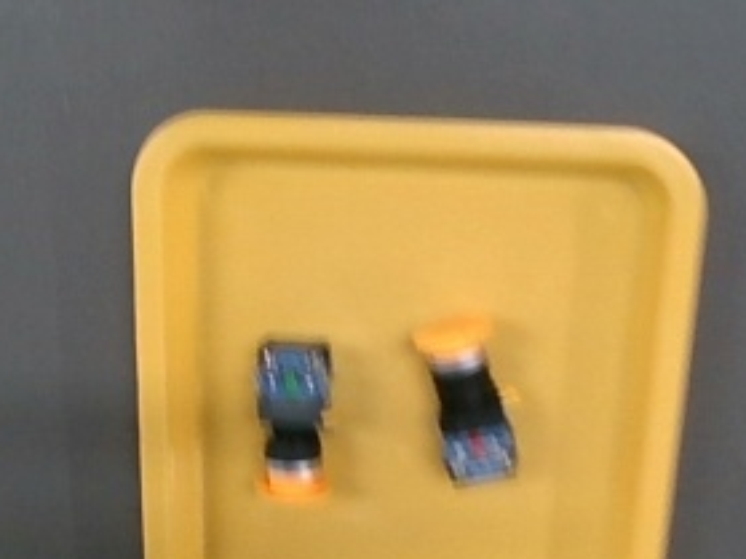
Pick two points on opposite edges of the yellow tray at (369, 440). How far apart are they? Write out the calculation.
Actual size ~ 26.5 cm
Opposite edges: (142, 430), (674, 454)
Size in the image = sqrt((674 - 142)**2 + (454 - 430)**2) = 533 px
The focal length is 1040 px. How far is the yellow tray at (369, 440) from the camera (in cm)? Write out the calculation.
Distance from the camera = focal length * actual size / size in the image = 1040 * 26.5 / 533 = 51.7 cm
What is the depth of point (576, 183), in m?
0.50
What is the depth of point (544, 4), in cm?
47.7
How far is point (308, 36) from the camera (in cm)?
49.3
